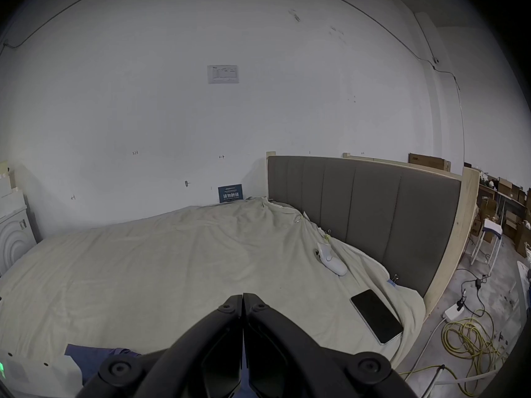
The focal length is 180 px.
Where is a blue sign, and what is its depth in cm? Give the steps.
Pixel: (228, 193)
Endpoints: (218, 195), (242, 191)
Size in the image = √((242 − 218)² + (195 − 191)²) = 24 px
Actual size ≈ 17.4 cm
Distance = focal length × actual size ÷ size in the image = 180 × 17.4 ÷ 24 = 130.5 cm
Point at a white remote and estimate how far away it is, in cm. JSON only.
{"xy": [329, 259], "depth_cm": 47.0}
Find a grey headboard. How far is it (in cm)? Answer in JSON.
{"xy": [395, 213], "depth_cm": 33.9}
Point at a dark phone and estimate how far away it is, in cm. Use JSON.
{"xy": [376, 315], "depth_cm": 28.6}
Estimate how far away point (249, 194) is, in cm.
132.4
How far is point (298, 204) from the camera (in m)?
0.831
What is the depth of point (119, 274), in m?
0.499
